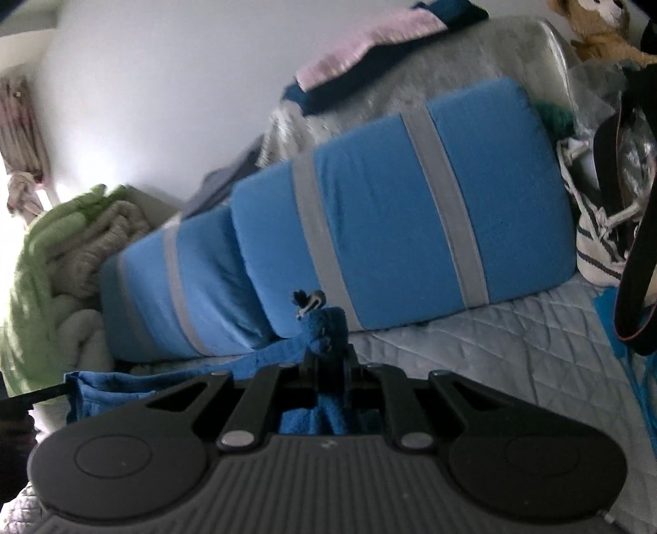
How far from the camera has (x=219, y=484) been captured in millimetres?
42

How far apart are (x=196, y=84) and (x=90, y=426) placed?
0.96m

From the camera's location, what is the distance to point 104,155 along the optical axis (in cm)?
91.8

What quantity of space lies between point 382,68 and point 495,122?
22.9 cm

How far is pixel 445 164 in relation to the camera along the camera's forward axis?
392 millimetres

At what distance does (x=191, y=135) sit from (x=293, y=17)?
0.47 meters

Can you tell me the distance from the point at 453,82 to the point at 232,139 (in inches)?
24.08

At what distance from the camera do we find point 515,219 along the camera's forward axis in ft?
1.22

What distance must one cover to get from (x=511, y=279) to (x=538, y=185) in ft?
0.48

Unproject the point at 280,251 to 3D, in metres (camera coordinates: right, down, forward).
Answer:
(-0.085, -0.050, 0.534)

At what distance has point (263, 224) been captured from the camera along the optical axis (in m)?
0.54

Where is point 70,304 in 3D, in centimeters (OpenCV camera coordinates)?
(-79.1, 7.8, 68.8)

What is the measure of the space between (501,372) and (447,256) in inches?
7.25

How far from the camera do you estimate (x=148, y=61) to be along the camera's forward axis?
0.69 meters

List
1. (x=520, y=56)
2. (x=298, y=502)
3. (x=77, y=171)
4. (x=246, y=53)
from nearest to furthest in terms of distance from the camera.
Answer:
1. (x=298, y=502)
2. (x=520, y=56)
3. (x=246, y=53)
4. (x=77, y=171)

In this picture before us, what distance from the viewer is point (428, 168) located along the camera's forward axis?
0.40 meters

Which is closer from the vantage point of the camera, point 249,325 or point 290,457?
point 290,457

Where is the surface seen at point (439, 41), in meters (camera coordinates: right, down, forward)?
(0.195, -0.419, 0.392)

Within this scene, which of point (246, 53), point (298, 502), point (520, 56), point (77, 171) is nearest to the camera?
point (298, 502)

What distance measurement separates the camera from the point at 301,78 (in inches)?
18.67

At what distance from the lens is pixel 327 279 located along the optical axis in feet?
1.67

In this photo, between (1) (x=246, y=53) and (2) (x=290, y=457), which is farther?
(1) (x=246, y=53)

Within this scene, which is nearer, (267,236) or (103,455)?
(103,455)
